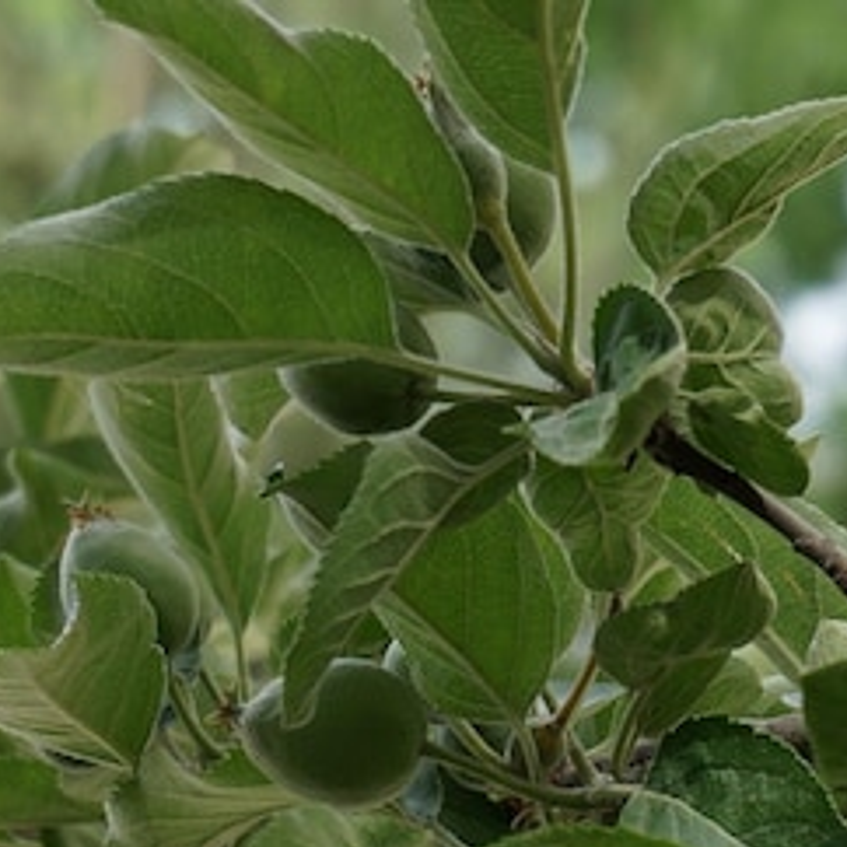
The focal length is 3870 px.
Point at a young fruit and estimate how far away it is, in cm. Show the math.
Position in the image: (341, 736)
Endpoints: (246, 747), (425, 729)
Apparent span = √((425 − 246)² + (747 − 729)²) = 180 px
Real span ≈ 2.8 cm
Depth = focal length × real span / apparent span = 3870 × 2.8 / 180 = 60.2 cm
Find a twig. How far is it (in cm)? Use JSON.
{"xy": [785, 526], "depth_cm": 62.0}
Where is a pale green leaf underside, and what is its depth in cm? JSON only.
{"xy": [64, 677], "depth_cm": 59.7}
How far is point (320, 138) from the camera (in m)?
0.62
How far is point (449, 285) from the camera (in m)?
0.65
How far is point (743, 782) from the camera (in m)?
0.60
